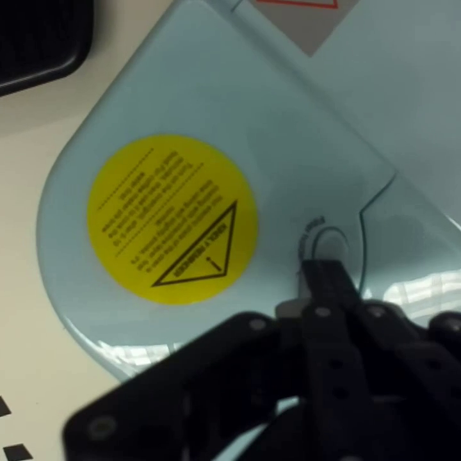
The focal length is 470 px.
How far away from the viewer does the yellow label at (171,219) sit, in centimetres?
Around 18.0 cm
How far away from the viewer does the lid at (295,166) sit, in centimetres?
Around 17.1 cm
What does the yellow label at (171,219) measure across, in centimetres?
Around 6.6 cm
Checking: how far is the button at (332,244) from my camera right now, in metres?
Around 0.176 m
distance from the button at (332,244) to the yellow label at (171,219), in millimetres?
Around 62 mm
